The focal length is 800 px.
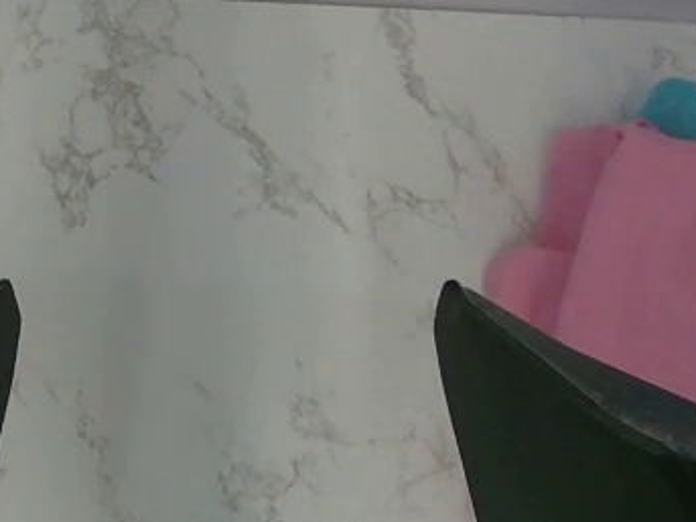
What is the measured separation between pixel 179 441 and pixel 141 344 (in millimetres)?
51

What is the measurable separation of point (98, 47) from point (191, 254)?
5.09 inches

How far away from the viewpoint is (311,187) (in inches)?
16.50

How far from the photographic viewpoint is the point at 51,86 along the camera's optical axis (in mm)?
410

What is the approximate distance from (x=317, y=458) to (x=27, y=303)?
0.532 ft

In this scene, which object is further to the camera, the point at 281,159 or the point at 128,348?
the point at 281,159

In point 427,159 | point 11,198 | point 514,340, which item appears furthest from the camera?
point 427,159

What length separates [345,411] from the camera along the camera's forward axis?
39.7cm

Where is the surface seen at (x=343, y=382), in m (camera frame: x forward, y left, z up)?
(0.400, 0.003, -0.059)

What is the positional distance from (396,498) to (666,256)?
0.165m

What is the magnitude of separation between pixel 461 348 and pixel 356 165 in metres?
0.292

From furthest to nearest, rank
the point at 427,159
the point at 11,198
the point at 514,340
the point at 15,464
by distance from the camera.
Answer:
the point at 427,159
the point at 11,198
the point at 15,464
the point at 514,340

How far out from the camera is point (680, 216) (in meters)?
0.376

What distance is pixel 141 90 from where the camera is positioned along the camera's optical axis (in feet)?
1.368

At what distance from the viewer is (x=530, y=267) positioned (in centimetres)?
40.5

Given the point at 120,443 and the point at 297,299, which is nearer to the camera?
the point at 120,443

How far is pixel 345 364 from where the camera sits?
0.402 metres

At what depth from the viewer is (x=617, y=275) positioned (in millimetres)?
372

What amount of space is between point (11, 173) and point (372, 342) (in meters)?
0.207

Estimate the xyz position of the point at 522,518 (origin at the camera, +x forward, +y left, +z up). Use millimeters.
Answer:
(115, -23, -35)

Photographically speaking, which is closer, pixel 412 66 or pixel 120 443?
pixel 120 443

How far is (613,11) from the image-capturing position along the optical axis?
18.10 inches

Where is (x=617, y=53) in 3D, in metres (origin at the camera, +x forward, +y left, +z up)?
(0.462, -0.150, 0.117)
